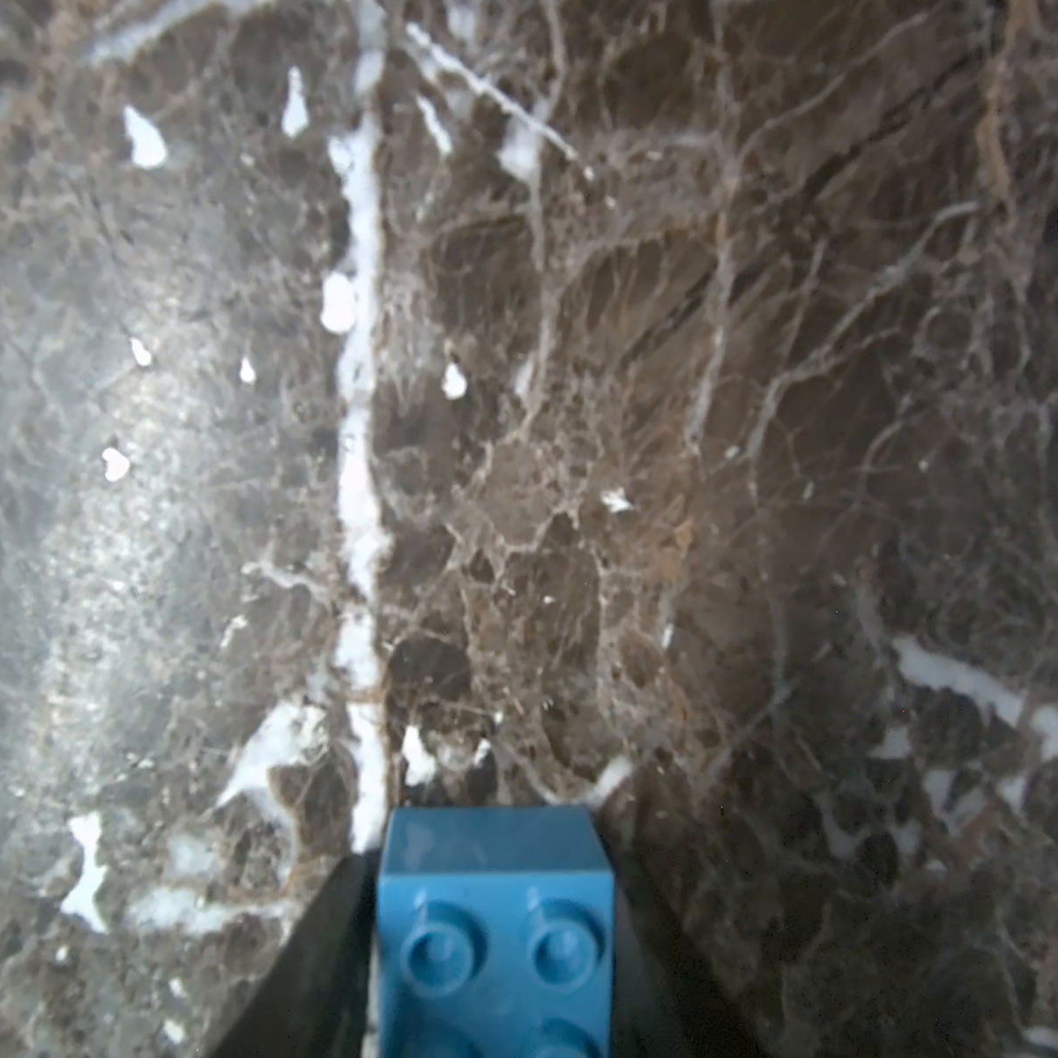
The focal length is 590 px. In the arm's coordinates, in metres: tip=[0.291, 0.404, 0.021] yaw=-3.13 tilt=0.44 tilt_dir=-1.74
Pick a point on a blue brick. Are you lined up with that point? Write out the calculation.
Blue brick: at (495, 925)
Where the gripper would land: (479, 882)
Error right in the image ≈ 0.000 m
Error up in the image ≈ 0.004 m
Image right, in the arm's axes = (cos(yaw), sin(yaw)) = (cos(-3.13), sin(-3.13)) = (-1.000, -0.012)
Image up, in the arm's axes = (-sin(yaw), cos(yaw)) = (0.012, -1.000)
Move = error right × image right + error up × image up = 0.000 × (-1.000, -0.012) + 0.004 × (0.012, -1.000) = (0.000, -0.004) m
Target = tip + move = (0.291, 0.404) + (0.000, -0.004) = (0.291, 0.400) m
Distance to move = √(0.000² + (-0.004)²) = 0.004 m
Lined up (within 0.02 m)? 0.004 < 0.02, so yes
